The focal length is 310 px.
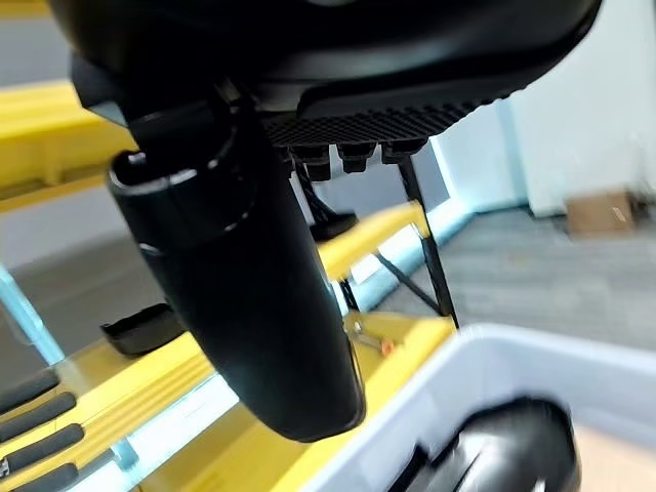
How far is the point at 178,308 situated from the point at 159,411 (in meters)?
0.443

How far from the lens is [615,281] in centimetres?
105.1

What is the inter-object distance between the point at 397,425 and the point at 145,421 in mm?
323

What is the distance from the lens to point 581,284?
1108 millimetres

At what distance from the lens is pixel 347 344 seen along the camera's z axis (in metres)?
0.089

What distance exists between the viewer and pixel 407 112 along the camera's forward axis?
6.9 centimetres

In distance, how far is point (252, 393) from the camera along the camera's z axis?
7.7cm

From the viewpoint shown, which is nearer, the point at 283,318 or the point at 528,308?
the point at 283,318

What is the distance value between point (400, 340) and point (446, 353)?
522 mm

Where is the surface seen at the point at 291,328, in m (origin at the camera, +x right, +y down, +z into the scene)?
(-0.008, 0.017, 0.069)

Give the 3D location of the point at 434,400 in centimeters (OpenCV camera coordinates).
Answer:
(13.2, 17.8, 37.2)

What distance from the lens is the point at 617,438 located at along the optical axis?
0.951ft

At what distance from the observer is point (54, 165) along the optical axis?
44.2 cm

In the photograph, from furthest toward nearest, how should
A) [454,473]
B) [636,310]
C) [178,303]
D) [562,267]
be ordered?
1. [562,267]
2. [636,310]
3. [454,473]
4. [178,303]

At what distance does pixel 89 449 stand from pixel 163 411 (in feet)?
0.276

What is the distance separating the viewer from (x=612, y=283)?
3.437 ft

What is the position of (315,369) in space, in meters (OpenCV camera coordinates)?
(-0.003, 0.029, 0.076)

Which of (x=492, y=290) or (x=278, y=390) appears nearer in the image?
(x=278, y=390)

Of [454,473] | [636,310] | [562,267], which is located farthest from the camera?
[562,267]

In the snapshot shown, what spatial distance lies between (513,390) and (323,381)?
0.389 metres

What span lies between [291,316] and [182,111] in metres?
0.044

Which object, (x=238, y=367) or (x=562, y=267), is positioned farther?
(x=562, y=267)

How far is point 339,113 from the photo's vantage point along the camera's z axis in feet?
0.222
